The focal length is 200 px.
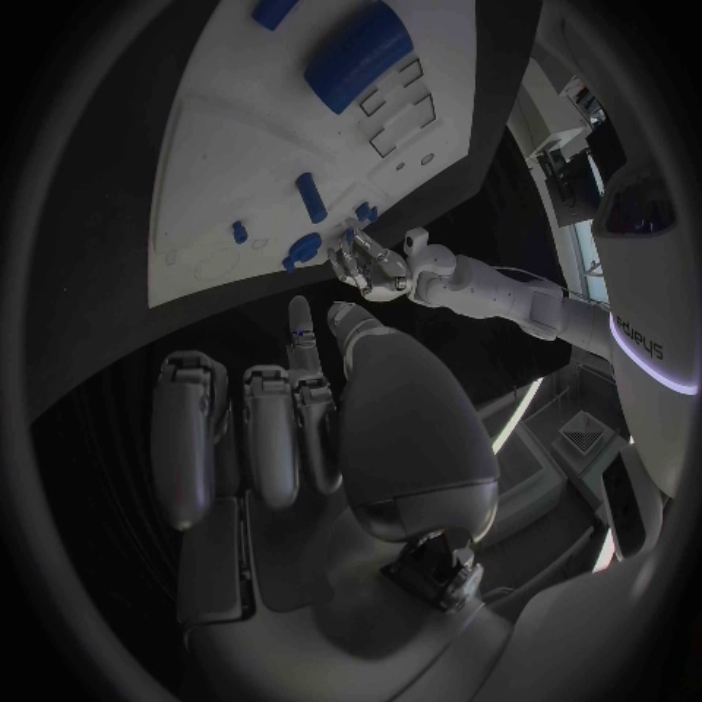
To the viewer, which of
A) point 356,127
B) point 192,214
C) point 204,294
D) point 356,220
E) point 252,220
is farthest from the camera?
point 356,220

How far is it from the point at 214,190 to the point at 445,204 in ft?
2.103

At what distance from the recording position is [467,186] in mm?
441

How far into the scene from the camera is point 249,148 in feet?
0.328

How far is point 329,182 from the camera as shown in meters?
0.196

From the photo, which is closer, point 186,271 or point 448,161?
point 186,271

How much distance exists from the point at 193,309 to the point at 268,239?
16.9 centimetres

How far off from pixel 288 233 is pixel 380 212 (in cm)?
20.2

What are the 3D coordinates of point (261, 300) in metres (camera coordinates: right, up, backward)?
(-0.227, 0.100, -0.483)

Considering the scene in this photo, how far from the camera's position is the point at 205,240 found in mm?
149

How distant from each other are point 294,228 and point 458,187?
0.475 metres

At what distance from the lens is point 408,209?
0.428 m

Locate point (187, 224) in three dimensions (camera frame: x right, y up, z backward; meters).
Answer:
(-0.130, 0.081, -0.118)

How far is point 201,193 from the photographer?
4.09 inches

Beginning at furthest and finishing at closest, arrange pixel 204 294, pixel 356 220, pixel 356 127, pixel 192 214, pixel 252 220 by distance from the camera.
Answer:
pixel 356 220 → pixel 204 294 → pixel 252 220 → pixel 356 127 → pixel 192 214

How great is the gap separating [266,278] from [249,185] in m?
0.248

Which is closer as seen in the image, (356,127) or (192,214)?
(192,214)

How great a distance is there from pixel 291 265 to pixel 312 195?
18.4 centimetres

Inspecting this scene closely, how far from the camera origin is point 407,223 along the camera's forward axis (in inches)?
20.85

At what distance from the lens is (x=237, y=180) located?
11.7cm

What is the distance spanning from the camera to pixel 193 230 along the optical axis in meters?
0.127

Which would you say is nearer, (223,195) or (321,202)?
(223,195)

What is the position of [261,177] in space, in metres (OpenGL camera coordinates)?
(-0.071, 0.111, -0.130)
